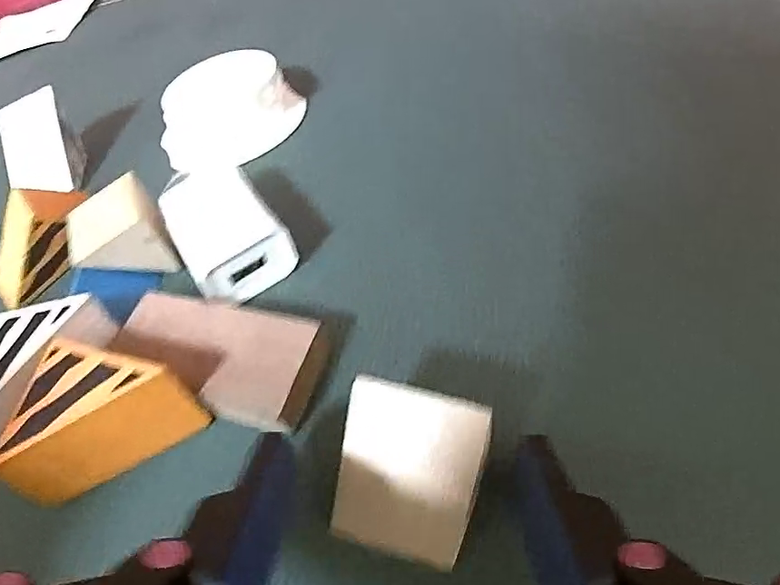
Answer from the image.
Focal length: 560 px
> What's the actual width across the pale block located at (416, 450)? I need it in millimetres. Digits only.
30
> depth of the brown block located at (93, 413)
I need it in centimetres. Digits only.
11.7
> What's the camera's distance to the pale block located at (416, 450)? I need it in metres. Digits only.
0.112
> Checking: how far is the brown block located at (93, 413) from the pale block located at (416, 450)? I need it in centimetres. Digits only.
7.6
